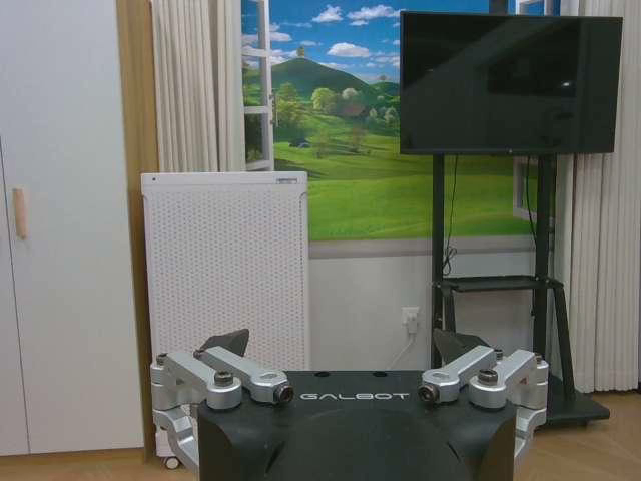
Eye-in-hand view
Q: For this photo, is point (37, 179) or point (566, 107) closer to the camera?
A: point (37, 179)
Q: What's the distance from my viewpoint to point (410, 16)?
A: around 1.55m
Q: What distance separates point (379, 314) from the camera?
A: around 1.96m
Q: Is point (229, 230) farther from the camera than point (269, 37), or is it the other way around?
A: point (269, 37)
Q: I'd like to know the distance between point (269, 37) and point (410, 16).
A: around 0.64m
